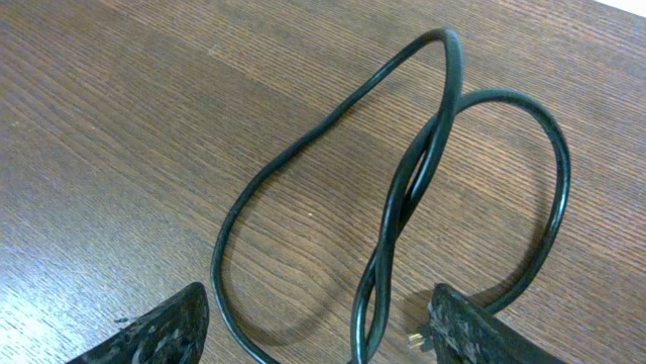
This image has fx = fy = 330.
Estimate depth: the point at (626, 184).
about 0.178 m
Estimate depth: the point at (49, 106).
about 0.236 m
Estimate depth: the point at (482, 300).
about 0.171 m
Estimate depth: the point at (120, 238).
about 0.203 m
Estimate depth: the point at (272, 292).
about 0.185 m
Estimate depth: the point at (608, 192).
about 0.178 m
